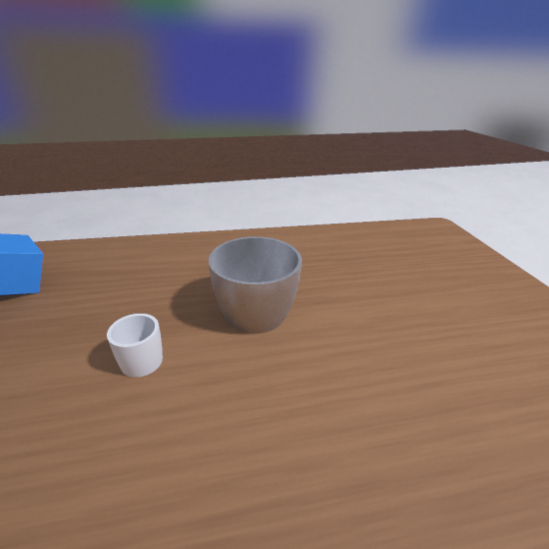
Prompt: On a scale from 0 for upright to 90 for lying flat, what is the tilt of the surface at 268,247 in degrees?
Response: 2

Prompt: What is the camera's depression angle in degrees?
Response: 33

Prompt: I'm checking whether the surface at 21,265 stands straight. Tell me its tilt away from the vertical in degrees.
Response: 0

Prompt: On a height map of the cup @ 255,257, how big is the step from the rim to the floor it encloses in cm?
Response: 4.7

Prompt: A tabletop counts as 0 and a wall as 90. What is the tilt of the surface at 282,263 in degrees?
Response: 85

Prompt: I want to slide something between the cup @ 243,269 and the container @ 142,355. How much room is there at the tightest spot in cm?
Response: 4.7

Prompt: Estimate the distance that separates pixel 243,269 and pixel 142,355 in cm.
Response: 11.5

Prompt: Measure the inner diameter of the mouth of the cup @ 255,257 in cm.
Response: 6.7

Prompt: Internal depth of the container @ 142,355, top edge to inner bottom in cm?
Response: 2.3

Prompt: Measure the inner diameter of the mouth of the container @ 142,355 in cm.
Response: 2.8

